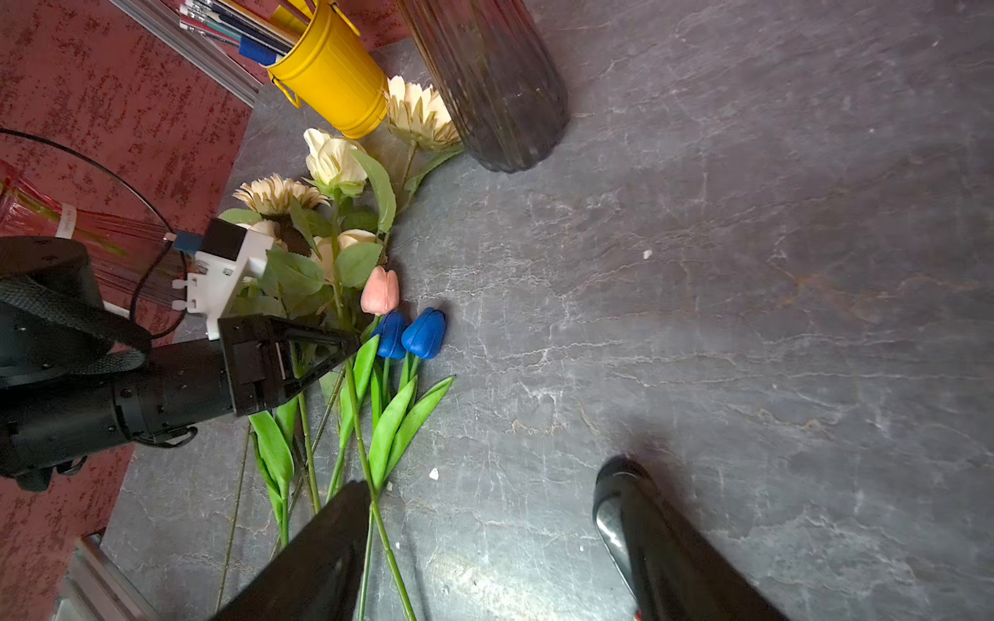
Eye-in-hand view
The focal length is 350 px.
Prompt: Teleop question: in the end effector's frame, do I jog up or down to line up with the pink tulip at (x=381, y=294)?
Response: For pointing at the pink tulip at (x=381, y=294), the required vertical shift in gripper coordinates is down.

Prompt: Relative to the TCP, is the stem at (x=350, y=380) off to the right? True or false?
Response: false

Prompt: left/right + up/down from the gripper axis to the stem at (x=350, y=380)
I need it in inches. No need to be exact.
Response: The sideways and vertical offset from the gripper's axis to the stem at (x=350, y=380) is 5 inches left and 4 inches down.

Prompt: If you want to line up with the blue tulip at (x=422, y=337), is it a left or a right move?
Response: I'm going with left.

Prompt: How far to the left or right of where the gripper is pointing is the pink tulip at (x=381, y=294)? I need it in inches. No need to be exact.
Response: Best guess: 4 inches left.

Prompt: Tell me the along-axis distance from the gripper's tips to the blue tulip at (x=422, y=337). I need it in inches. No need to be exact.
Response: Approx. 8 inches.

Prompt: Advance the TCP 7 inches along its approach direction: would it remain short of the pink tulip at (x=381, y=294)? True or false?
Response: true

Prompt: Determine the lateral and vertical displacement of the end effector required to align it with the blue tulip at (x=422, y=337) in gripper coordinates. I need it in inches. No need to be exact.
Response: Move the gripper 2 inches left and 3 inches down.

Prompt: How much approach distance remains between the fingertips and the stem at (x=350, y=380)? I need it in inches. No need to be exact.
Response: About 8 inches along the axis.

